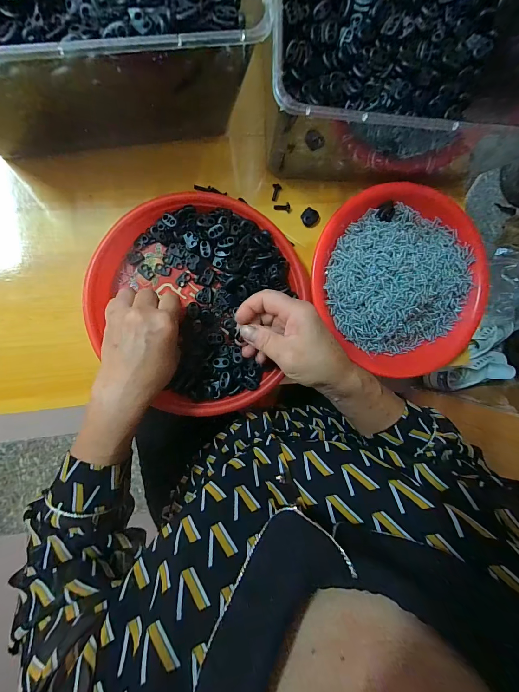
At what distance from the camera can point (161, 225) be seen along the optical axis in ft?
1.106

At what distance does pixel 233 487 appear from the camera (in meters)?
0.264

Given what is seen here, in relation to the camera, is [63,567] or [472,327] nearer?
[63,567]

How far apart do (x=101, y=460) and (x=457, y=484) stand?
30.6 cm

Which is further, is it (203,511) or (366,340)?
(366,340)

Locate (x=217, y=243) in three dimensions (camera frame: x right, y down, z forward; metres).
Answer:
(-0.046, -0.112, 0.339)

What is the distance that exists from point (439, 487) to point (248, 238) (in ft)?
0.994

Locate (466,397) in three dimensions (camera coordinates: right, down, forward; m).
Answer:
(0.577, 0.144, 0.863)

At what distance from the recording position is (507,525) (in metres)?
0.223

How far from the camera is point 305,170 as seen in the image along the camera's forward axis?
36.2 centimetres

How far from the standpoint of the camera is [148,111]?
13.06 inches

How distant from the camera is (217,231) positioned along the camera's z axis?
0.332 metres

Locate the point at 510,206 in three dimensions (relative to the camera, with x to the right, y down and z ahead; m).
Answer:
(0.729, -0.405, 0.899)

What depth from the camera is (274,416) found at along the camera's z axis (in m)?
0.417

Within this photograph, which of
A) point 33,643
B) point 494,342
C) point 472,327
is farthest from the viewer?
point 494,342

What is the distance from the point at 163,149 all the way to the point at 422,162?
29.9 cm

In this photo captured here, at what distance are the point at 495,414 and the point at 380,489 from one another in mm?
635

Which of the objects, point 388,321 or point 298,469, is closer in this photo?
point 298,469

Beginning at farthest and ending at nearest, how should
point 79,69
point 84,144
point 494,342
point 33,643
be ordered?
point 494,342, point 84,144, point 79,69, point 33,643

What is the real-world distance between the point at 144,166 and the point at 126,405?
273 millimetres

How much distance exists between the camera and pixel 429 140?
361 mm

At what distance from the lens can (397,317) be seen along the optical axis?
14.25 inches

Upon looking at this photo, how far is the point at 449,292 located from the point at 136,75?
1.382 feet
